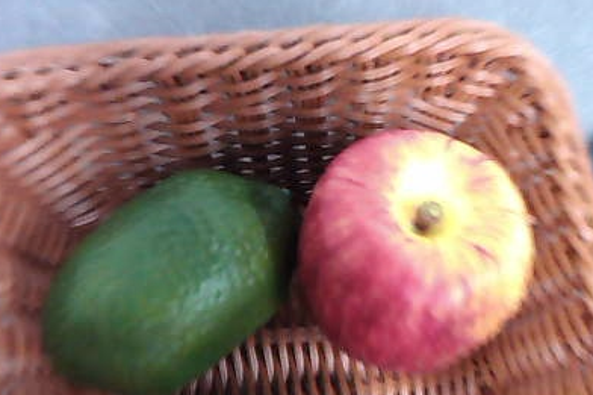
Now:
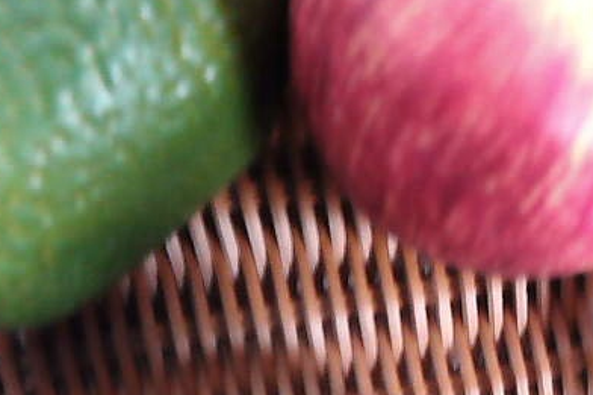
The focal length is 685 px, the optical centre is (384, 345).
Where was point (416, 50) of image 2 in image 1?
[352, 267]
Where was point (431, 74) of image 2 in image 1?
[359, 275]
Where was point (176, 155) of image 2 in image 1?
[243, 310]
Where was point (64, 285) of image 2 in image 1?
[182, 373]
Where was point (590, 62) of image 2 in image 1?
[418, 272]
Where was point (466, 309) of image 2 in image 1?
out of view
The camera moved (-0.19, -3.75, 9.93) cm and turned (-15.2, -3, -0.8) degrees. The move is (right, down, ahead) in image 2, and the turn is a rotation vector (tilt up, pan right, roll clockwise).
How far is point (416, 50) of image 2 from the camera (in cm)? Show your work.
Match in image 1: (352, 267)
Lens distortion: small
Without the rotation = (352, 267) rotated by (15.2, 3, 0.8) degrees = (390, 72)
Disparity in x = 390 - 416 = -26 px
Pixels from centre = 390 - 384 = 6 px
Depth = (focal length * move right - pixels from centre * move ahead) / disparity = (685 * (-0.19) - 6 * 9.93) / (-26) = (-130.15 - 59.58) / (-26) = -189.73 / (-26) = 7.3 cm
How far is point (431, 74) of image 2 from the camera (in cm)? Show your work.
Match in image 1: (359, 275)
Lens distortion: small
Without the rotation = (359, 275) rotated by (15.2, 3, 0.8) degrees = (397, 82)
Disparity in x = 397 - 431 = -34 px
Pixels from centre = 397 - 384 = 13 px
Depth = (focal length * move right - pixels from centre * move ahead) / disparity = (685 * (-0.19) - 13 * 9.93) / (-34) = (-130.15 - 129.09) / (-34) = -259.24 / (-34) = 7.6 cm
